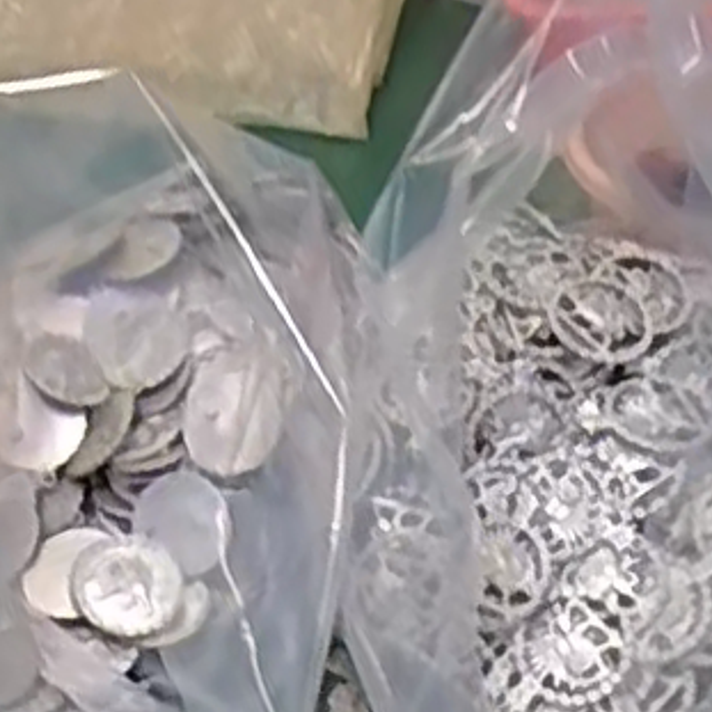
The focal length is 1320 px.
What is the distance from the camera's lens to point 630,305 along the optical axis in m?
0.446

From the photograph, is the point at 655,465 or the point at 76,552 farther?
the point at 76,552

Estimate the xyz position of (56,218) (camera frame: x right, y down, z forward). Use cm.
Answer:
(-12.7, -5.8, 55.4)

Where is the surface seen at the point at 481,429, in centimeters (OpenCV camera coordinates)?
(4.1, 2.4, 43.4)

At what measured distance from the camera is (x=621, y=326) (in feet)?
1.450

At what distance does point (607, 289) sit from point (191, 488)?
161 millimetres

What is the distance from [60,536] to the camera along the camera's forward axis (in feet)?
1.585

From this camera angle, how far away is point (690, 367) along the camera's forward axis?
0.441 meters

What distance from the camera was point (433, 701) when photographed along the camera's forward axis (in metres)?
0.376

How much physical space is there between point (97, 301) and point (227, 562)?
132mm

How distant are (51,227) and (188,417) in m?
0.122

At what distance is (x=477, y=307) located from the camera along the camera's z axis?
18.02 inches

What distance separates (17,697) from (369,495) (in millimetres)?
148

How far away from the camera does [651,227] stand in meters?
0.576

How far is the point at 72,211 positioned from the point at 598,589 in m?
0.279

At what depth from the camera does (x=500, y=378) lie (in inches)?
17.29

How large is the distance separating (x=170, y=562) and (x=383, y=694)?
0.121m

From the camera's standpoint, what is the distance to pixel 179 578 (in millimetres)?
467

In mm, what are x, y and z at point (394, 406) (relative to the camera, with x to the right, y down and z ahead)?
(13, 17, 440)
